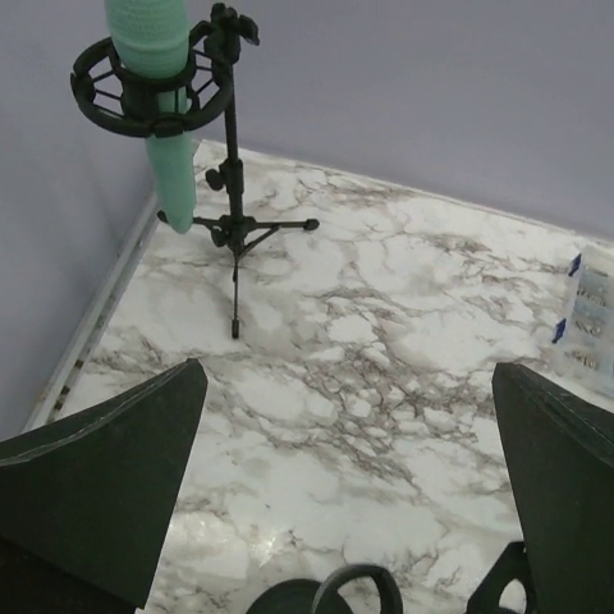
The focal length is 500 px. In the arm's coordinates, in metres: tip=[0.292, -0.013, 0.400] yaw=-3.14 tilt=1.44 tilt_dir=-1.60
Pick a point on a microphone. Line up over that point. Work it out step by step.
Microphone: pixel (149, 31)
Going straight down, the gripper lands at: (282, 547)
Offset right in the picture ≈ -0.115 m
Offset up in the picture ≈ 0.220 m
Picture right, in the arm's axes = (cos(yaw), sin(yaw)) = (cos(-3.14), sin(-3.14)) = (-1.000, -0.002)
Picture up, in the arm's axes = (-sin(yaw), cos(yaw)) = (0.002, -1.000)
Move = offset right × picture right + offset up × picture up = -0.115 × (-1.000, -0.002) + 0.220 × (0.002, -1.000) = (0.115, -0.220) m
Goal = tip + move = (0.292, -0.013) + (0.115, -0.220) = (0.407, -0.233) m
Distance to move = √(0.115² + (-0.220)²) = 0.248 m
Lined up before the move (within 0.02 m)? 0.248 ≥ 0.02, so no
